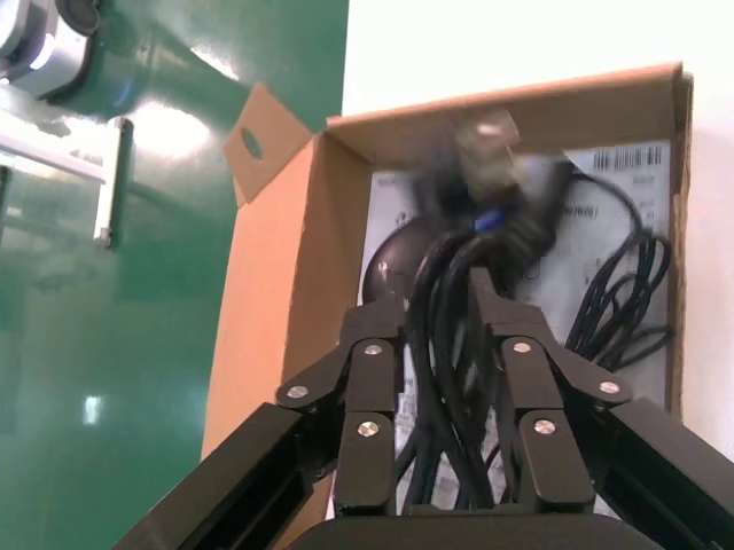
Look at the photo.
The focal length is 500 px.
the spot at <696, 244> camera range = 21.8 cm
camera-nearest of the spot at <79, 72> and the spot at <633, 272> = the spot at <633, 272>
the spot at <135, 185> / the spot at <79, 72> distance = 78.5 cm
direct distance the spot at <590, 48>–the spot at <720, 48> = 6.2 cm
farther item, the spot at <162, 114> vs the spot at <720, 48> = the spot at <162, 114>
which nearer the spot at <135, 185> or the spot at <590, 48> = the spot at <590, 48>
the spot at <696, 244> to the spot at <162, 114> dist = 190.5 cm
